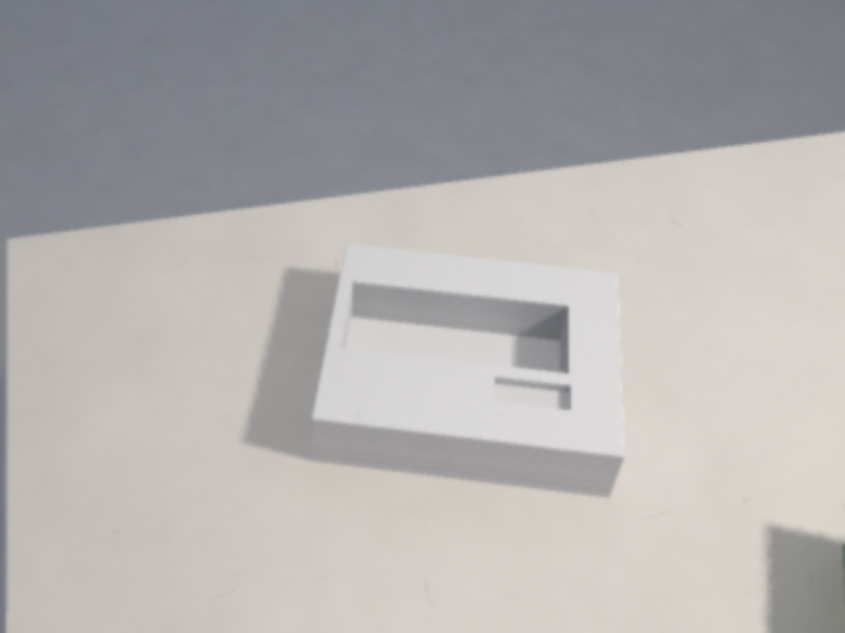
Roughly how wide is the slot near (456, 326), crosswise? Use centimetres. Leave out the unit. 5
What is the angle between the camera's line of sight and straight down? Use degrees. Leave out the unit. 42
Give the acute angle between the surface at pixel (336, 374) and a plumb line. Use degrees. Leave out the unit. 90
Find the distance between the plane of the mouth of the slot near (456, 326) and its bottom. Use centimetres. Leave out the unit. 3
